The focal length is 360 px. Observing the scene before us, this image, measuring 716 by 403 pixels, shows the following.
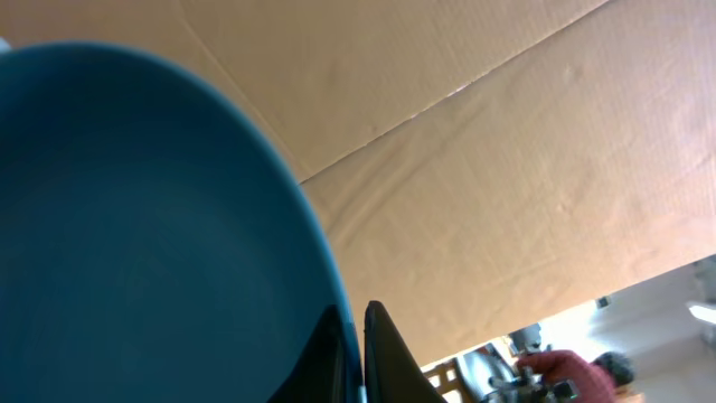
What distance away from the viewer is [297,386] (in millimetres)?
62

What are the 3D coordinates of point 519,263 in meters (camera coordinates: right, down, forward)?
(0.228, 0.089, 0.501)

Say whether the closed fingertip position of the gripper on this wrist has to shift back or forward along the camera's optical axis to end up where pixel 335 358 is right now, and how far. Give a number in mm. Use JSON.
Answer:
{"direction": "back", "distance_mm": 23}

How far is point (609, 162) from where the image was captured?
16.60 inches

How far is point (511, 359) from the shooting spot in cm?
211.1

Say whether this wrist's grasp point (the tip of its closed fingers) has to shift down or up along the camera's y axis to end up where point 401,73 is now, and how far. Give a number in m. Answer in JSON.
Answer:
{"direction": "up", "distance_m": 0.163}

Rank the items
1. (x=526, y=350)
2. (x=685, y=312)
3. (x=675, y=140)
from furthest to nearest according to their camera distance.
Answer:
1. (x=685, y=312)
2. (x=526, y=350)
3. (x=675, y=140)

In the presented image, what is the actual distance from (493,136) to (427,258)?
0.184 meters

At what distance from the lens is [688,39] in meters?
0.348

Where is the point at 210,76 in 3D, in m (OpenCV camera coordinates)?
(-0.145, -0.124, 0.365)

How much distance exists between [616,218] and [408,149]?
0.963ft

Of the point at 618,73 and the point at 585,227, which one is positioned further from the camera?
the point at 585,227

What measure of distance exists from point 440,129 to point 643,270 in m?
0.383

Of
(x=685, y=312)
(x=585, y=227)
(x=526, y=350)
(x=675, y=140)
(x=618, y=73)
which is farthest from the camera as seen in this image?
(x=685, y=312)

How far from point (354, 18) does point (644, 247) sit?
1.594ft

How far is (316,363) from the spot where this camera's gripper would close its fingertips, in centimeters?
2.7

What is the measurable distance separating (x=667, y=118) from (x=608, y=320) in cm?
345.1

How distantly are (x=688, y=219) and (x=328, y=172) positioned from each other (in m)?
0.470

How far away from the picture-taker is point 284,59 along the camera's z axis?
0.359 metres

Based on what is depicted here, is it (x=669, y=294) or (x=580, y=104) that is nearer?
(x=580, y=104)

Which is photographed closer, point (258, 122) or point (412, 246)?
point (258, 122)

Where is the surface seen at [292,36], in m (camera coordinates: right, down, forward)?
(-0.060, -0.156, 0.347)

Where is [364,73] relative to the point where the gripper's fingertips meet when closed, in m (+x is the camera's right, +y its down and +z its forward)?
(0.010, -0.163, 0.273)

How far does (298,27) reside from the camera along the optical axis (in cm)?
34.2

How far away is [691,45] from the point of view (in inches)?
13.82

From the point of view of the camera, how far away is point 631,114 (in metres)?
0.391

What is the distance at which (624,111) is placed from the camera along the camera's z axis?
1.276 feet
